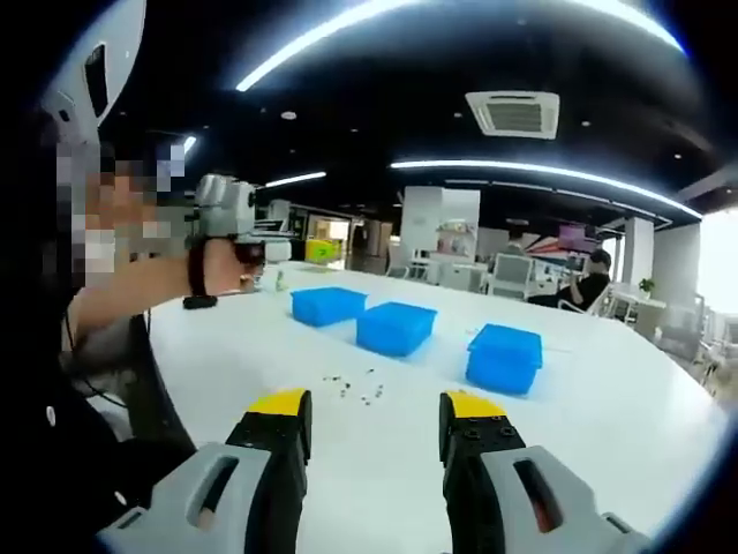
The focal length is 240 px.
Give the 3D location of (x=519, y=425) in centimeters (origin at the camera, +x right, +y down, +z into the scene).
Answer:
(17.7, 17.7, 21.9)

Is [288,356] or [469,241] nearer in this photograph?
[288,356]

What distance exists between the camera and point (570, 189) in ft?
10.96

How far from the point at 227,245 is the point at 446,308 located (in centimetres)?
68.6

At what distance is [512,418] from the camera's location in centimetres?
23.5

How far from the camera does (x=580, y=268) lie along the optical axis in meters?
2.27

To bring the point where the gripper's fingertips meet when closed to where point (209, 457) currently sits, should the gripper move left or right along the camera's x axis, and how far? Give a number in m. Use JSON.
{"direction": "left", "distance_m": 0.060}

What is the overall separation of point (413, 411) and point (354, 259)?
4355mm

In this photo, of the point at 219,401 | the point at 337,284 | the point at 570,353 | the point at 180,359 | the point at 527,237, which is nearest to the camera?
the point at 219,401

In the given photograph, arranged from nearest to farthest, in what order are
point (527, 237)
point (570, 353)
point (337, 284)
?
1. point (570, 353)
2. point (337, 284)
3. point (527, 237)

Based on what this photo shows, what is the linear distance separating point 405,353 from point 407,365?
0.03 m

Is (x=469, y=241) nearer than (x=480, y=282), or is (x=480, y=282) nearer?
(x=480, y=282)

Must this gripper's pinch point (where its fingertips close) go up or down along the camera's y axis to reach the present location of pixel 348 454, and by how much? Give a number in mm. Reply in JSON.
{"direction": "down", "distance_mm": 106}

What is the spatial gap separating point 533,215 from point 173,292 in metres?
5.50

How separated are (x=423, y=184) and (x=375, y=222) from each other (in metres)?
1.26

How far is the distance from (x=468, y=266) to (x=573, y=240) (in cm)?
167.5

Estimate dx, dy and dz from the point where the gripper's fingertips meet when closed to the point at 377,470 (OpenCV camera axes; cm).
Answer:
(-0.8, 11.2, 3.9)

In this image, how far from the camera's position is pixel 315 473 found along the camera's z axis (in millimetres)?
155

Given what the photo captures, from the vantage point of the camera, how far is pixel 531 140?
2178 mm

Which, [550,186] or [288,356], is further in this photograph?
[550,186]

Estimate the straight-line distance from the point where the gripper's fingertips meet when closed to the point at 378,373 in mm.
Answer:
236

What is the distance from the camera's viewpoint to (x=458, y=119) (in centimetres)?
225.9

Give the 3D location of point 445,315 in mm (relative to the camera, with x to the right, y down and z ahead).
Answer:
(212, 103, 696)

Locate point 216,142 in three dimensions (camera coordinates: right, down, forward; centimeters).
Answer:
(-268.4, -234.9, 298.2)

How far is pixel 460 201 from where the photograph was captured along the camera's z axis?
396.6 cm

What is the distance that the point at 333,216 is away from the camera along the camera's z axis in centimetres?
453.9

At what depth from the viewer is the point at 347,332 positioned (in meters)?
0.50
